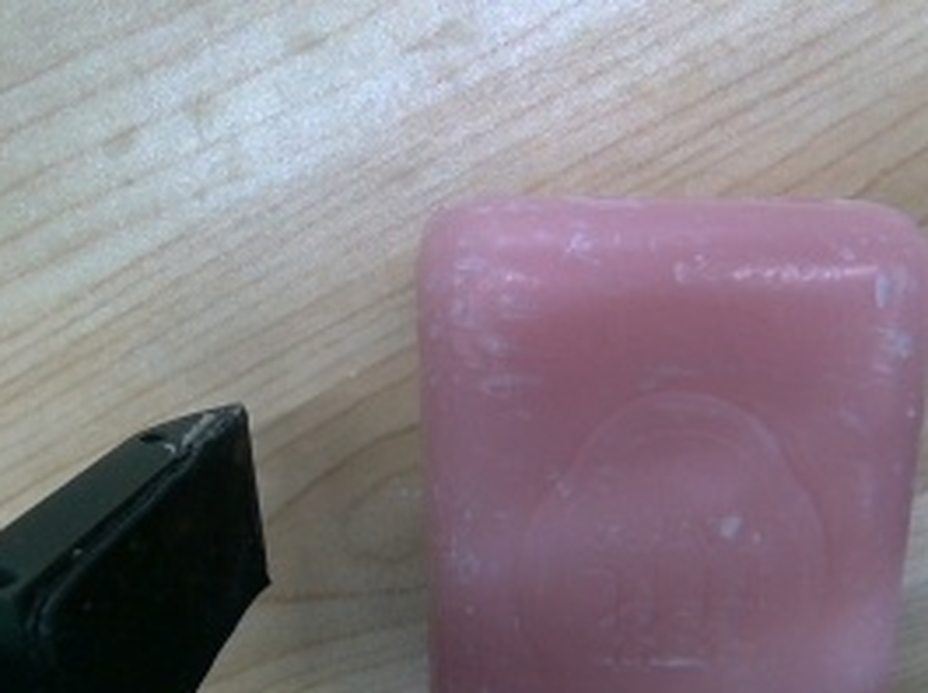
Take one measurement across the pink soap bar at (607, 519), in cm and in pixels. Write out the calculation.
Physical span ~ 5.0 cm
Edges: (432, 519), (908, 519)
Span in pixels = 908 - 432 = 476 px
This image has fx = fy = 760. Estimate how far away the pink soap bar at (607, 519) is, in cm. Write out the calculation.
Depth = focal length * physical span / span in pixels = 760 * 5.0 / 476 = 8.0 cm
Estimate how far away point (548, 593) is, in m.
0.08
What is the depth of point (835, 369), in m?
0.07
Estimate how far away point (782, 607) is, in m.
0.08
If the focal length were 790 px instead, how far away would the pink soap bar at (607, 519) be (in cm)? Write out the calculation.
Depth = focal length * physical span / span in pixels = 790 * 5.0 / 476 = 8.3 cm
